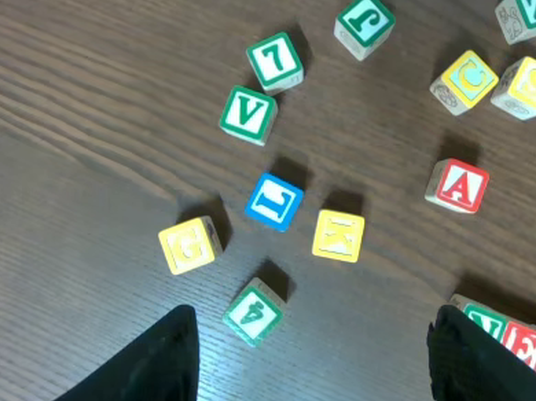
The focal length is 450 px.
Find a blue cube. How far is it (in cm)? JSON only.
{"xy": [275, 201], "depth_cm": 29.3}
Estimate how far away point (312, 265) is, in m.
0.32
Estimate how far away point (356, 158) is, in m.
0.33
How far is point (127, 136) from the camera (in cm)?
32.6
